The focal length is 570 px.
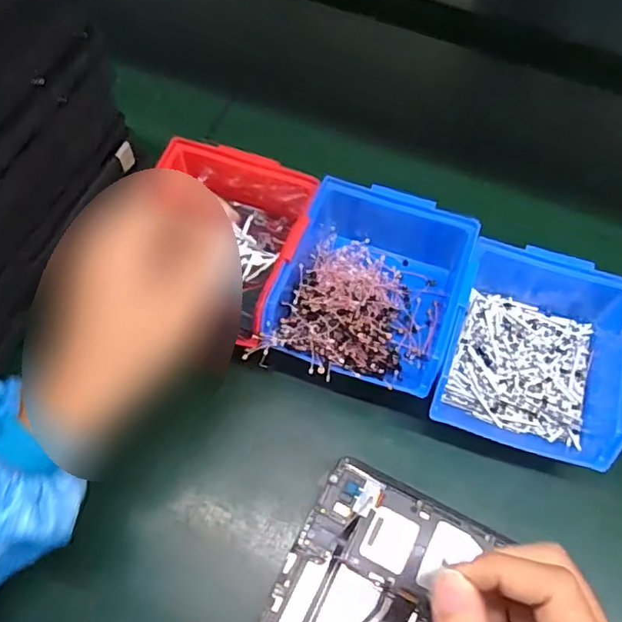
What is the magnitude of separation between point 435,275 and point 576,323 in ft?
0.383

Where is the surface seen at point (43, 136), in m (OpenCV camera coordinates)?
(-0.166, -0.108, 0.371)

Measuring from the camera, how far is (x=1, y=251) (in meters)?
0.372

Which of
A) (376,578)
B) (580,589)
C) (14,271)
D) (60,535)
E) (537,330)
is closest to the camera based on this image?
(580,589)

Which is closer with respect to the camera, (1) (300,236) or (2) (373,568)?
(2) (373,568)

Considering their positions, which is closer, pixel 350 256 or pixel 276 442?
pixel 276 442

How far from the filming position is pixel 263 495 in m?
0.389

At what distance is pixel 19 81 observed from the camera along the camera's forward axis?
335 mm

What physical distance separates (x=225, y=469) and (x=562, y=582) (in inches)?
9.28

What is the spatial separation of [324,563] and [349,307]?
0.177m

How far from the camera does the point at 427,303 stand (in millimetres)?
450

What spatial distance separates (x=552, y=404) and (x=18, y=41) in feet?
1.327

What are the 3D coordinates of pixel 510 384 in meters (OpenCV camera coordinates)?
(0.150, 0.055, 0.419)

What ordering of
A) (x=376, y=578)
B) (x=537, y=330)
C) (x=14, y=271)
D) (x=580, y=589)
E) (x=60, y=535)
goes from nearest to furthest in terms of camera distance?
(x=580, y=589) → (x=60, y=535) → (x=376, y=578) → (x=14, y=271) → (x=537, y=330)

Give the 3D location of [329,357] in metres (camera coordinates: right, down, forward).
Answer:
(0.013, 0.031, 0.382)

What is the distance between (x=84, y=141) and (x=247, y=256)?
0.447 feet

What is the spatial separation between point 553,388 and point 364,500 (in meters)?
0.169

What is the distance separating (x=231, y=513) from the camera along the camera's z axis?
0.382 metres

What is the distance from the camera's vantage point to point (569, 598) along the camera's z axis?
21.8 cm

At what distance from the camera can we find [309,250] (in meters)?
0.441

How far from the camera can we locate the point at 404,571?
34.3cm

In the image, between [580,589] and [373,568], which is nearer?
[580,589]

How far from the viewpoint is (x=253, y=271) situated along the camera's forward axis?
0.443 metres
